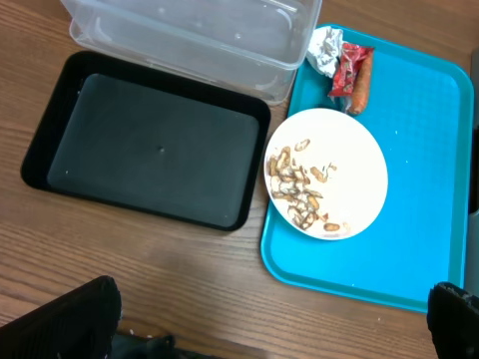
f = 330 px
Say someone nudges the black tray at pixel (149, 140) straight toward the middle of the picture. Would it slide left or right? right
Would nudging the camera rightward bring the black tray at pixel (149, 140) closer to the middle of the view? no
Which way does the white bowl at pixel (344, 146) travel if it's shoved inward, toward the photo's middle, right or left? left
